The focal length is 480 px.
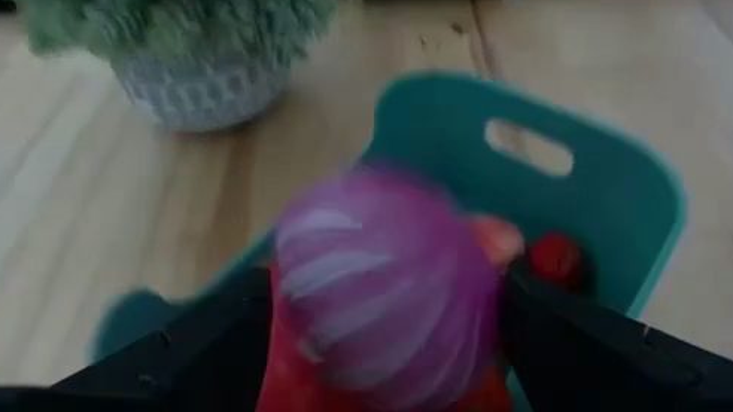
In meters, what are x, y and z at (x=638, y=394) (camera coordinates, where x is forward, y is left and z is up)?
(0.065, -0.036, -0.025)

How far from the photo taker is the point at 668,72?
27.2 centimetres

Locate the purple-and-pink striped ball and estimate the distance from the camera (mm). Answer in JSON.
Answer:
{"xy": [386, 302], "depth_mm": 94}

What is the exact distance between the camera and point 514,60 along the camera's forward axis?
0.942ft

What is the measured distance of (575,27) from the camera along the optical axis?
0.306 metres

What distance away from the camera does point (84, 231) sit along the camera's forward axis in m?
0.215

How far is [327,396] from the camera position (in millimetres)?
105

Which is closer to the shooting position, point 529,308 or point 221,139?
point 529,308

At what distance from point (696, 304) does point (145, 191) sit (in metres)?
0.238

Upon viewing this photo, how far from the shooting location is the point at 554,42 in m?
0.297

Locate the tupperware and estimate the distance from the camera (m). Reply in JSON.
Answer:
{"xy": [607, 206], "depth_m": 0.159}

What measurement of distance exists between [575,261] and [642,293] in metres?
0.045

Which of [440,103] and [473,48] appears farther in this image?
[473,48]

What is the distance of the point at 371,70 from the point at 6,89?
0.233m

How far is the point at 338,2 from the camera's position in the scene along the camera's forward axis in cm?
34.1

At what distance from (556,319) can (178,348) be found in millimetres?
62

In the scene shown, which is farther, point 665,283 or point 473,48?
point 473,48

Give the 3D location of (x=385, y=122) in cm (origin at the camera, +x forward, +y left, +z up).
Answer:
(18.4, -0.7, 3.2)

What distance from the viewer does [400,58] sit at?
293 millimetres
